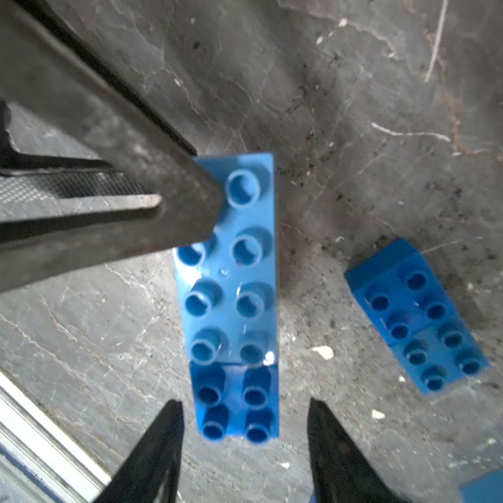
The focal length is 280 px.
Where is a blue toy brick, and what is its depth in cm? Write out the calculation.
Pixel: (399, 292)
Opposite edges: (374, 255), (457, 380)
Span in pixels = √((457 - 374)² + (380 - 255)²) = 150 px
True span ≈ 6.7 cm
Depth = focal length × true span / span in pixels = 280 × 6.7 / 150 = 12.5 cm
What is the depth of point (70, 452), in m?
0.216
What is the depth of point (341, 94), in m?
0.116
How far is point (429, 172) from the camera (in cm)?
12.2
